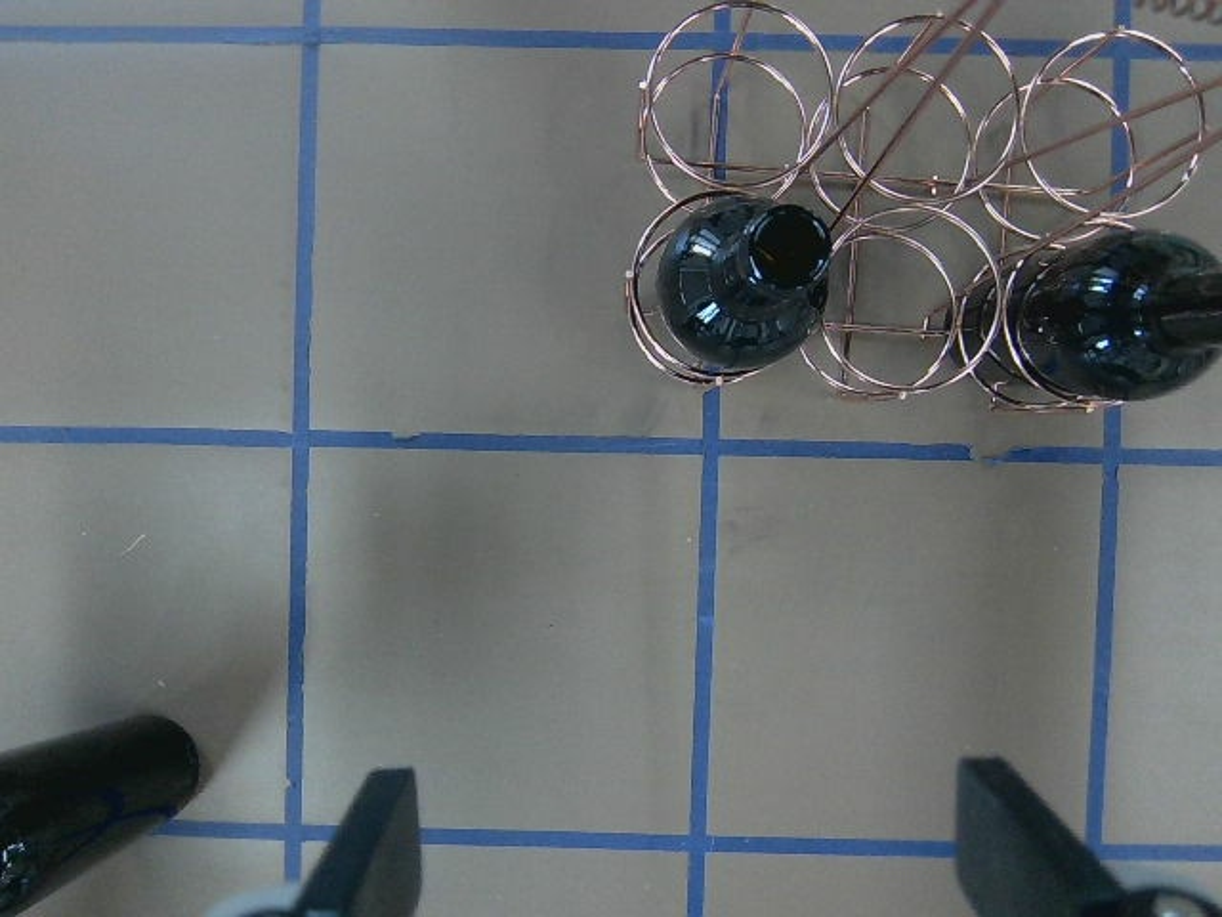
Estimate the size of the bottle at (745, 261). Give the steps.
Real span ≈ 7.0 cm
Edges: (727, 370), (756, 199)
Span in the image = √((756 - 727)² + (370 - 199)²) = 173 px
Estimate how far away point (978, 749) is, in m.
0.530
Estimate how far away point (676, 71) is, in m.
0.511
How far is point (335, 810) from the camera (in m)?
0.534
